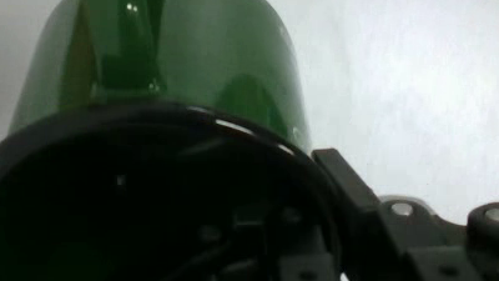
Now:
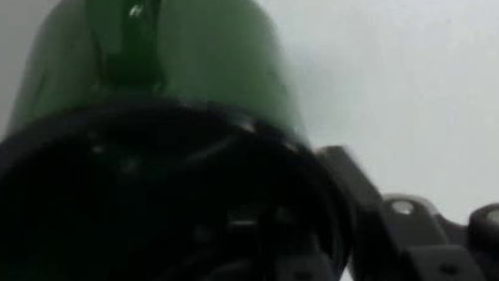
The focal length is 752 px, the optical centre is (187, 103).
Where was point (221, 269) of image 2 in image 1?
moved
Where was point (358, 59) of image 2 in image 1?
[331, 54]
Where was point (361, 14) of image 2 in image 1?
[333, 18]
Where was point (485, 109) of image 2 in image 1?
[429, 102]
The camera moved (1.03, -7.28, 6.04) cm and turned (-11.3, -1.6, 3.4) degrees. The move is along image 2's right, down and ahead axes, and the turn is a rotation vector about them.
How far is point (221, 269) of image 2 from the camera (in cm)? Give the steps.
In image 1: it moved, so can't triangulate
Depth ≈ 14.4 cm
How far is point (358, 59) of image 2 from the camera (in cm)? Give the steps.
In image 1: (331, 54)
Lens distortion: small
With the camera's turn undone = (331, 54) rotated by (11.3, 1.6, -3.4) degrees = (350, -109)
Parallax in y = -109 − 59 = -168 px
Pixels from centre = -109 − 103 = -212 px
Depth = (focal length × move down − pixels from centre × move ahead) ÷ parallax = (752 × (-7.28) − (-212) × 6.04) ÷ (-168) = (-5474.56 − (-1280.48)) ÷ (-168) = -4194.08 ÷ (-168) = 25.0 cm
